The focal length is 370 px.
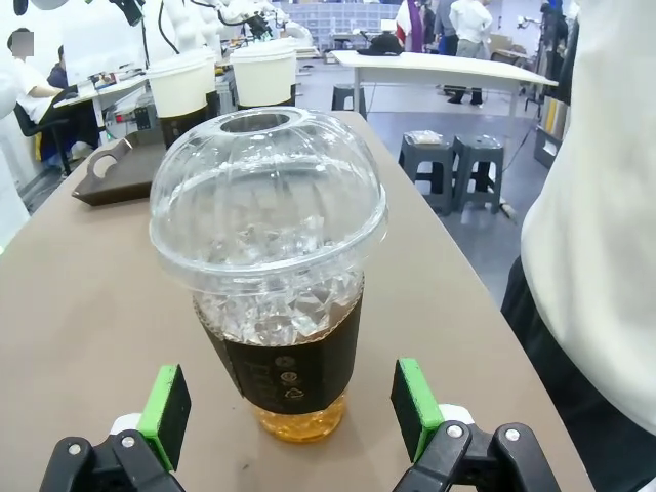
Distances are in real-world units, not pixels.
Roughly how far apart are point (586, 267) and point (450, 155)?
1.887 meters

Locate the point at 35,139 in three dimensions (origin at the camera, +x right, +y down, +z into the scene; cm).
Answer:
(-294.7, -116.0, 276.2)

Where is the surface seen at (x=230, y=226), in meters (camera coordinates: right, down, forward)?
(-0.030, -0.009, 0.111)

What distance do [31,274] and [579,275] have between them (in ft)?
1.868

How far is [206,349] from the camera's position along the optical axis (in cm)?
26.6

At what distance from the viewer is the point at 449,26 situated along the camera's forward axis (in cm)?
430.2

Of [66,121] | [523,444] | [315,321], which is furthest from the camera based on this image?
[66,121]

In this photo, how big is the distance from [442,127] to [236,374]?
3.774 meters

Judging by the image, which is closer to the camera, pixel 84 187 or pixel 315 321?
pixel 315 321

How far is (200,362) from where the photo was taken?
255 mm

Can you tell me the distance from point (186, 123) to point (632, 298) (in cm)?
53.7

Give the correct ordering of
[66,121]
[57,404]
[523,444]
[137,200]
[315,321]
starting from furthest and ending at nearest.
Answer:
1. [66,121]
2. [137,200]
3. [57,404]
4. [315,321]
5. [523,444]

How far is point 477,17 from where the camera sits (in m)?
3.564

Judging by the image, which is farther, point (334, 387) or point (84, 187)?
point (84, 187)

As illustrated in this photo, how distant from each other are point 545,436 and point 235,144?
244mm

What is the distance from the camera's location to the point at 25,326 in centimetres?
27.5

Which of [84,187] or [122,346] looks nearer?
[122,346]

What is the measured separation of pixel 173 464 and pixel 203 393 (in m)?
0.149

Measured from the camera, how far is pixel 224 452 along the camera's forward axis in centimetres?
19.8

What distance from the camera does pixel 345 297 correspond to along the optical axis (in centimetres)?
13.8

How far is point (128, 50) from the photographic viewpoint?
187.2cm

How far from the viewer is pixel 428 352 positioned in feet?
0.849

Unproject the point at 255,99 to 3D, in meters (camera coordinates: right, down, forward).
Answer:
(-0.098, -0.208, 0.463)
